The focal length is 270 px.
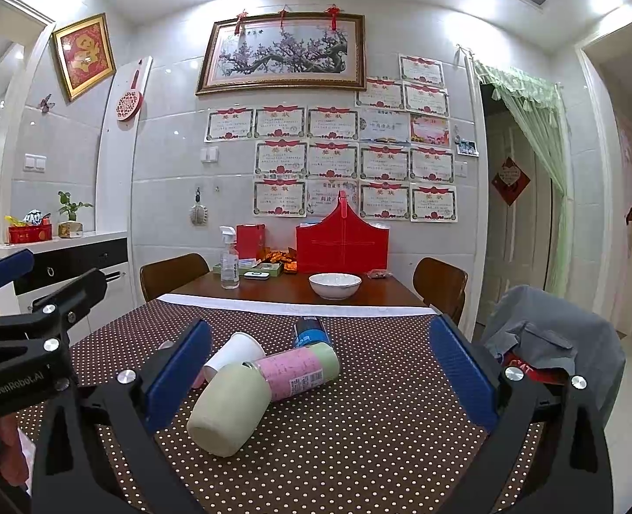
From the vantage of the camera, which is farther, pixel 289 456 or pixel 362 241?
pixel 362 241

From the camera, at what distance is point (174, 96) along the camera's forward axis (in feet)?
4.20

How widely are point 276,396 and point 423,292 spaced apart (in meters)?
0.96

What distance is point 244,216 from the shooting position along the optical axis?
138.6 cm

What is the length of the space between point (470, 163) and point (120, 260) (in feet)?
7.08

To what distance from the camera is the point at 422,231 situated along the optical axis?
1.37 metres

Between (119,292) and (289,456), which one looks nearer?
(289,456)

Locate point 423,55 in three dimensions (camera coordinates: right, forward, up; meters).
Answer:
(0.648, 1.202, 1.210)

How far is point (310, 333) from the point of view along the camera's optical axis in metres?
0.45

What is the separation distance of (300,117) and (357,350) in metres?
1.22

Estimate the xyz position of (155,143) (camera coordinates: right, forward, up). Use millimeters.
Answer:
(-981, 1330, 673)

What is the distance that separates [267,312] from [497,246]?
2.21 meters

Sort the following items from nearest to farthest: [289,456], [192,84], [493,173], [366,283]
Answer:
[289,456]
[366,283]
[192,84]
[493,173]

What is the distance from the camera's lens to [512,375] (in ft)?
0.20

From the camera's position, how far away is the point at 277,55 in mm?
1222

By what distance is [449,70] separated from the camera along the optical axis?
1211 millimetres

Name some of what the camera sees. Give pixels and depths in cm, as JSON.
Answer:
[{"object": "white paper cup", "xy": [234, 352], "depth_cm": 38.5}, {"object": "pink-and-green tumbler", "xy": [302, 372], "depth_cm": 35.4}, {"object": "blue can", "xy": [313, 333], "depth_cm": 45.4}]

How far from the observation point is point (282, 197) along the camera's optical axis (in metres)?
1.37
